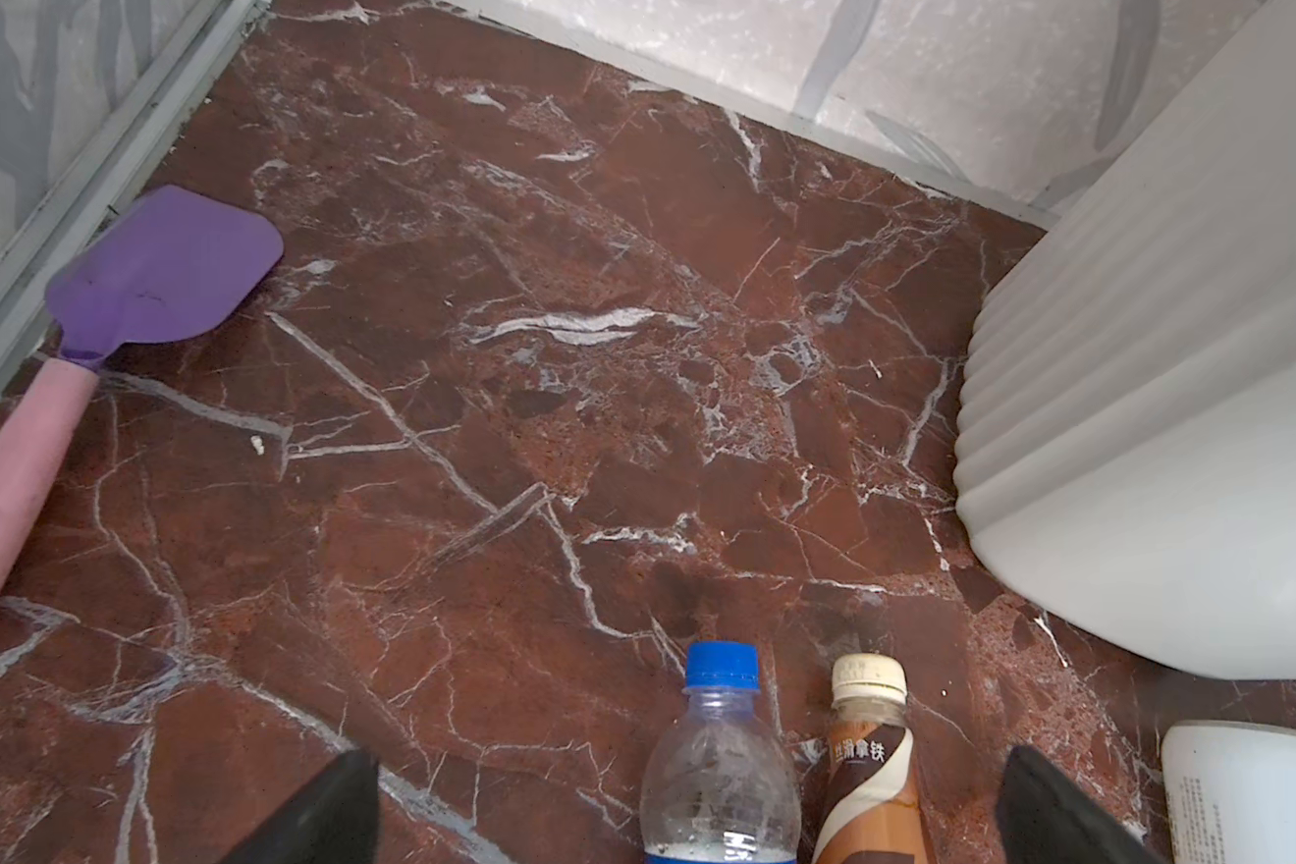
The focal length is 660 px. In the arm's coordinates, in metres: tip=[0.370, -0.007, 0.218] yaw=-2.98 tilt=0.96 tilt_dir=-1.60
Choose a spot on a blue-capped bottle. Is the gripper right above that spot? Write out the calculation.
Blue-capped bottle: pixel (721, 810)
Spot straight below the gripper: (545, 782)
Gap right in the picture ≈ 0.056 m
Gap up in the picture ≈ -0.008 m
Picture right, in the arm's axes = (cos(yaw), sin(yaw)) = (cos(-2.98), sin(-2.98)) = (-0.987, -0.161)
Picture up, in the arm's axes = (-sin(yaw), cos(yaw)) = (0.161, -0.987)
Move = gap right × picture right + gap up × picture up = 0.056 × (-0.987, -0.161) + (-0.008) × (0.161, -0.987) = (-0.057, -0.001) m
New position = tip + move = (0.370, -0.007) + (-0.057, -0.001) = (0.313, -0.008) m
Length of the move = √((-0.057)² + (-0.001)²) = 0.057 m
Lined up (within 0.02 m)? 0.057 ≥ 0.02, so no
